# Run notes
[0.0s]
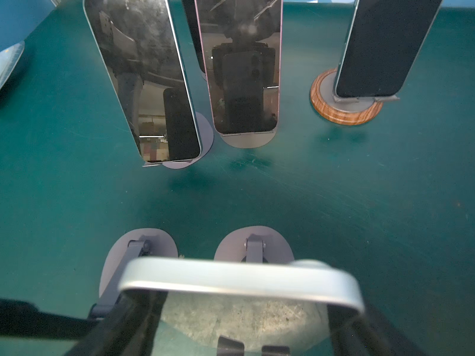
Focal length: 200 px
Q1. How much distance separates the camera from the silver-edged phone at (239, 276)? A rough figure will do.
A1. 56mm

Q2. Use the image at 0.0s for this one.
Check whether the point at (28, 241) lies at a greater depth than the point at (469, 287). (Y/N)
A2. Y

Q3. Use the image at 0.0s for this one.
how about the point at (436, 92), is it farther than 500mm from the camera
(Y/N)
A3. N

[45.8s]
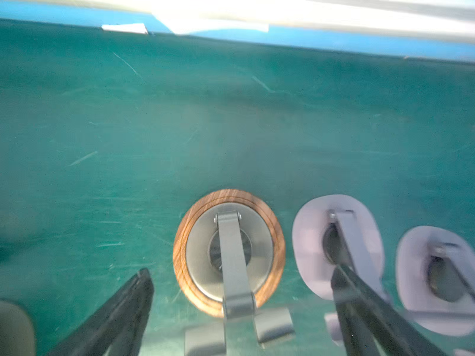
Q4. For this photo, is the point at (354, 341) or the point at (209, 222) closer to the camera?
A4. the point at (354, 341)

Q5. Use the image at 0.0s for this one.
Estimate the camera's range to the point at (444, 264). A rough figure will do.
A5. 190mm

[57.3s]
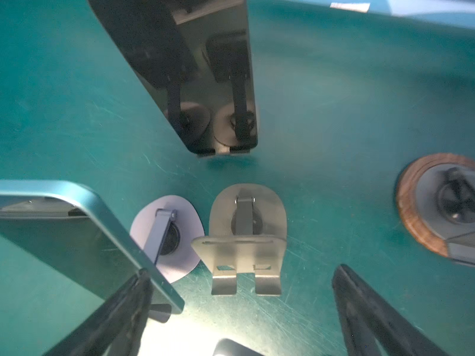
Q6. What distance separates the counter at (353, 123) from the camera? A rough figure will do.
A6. 219mm

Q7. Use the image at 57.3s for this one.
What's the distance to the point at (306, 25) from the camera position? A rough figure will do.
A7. 246mm

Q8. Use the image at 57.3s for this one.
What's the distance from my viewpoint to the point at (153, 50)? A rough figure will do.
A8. 107mm

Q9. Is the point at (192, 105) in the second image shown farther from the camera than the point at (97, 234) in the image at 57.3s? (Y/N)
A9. Y

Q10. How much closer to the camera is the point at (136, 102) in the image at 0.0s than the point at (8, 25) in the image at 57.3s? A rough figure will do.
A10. 117mm

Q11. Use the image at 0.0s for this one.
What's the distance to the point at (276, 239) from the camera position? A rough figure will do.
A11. 214mm

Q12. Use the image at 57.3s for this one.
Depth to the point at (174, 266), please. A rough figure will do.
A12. 218mm

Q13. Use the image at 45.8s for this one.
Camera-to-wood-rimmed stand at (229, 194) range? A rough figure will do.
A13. 179mm

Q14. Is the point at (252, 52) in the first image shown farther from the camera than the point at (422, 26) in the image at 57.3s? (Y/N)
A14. N

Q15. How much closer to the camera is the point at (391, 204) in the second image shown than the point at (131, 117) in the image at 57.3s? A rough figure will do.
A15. 59mm

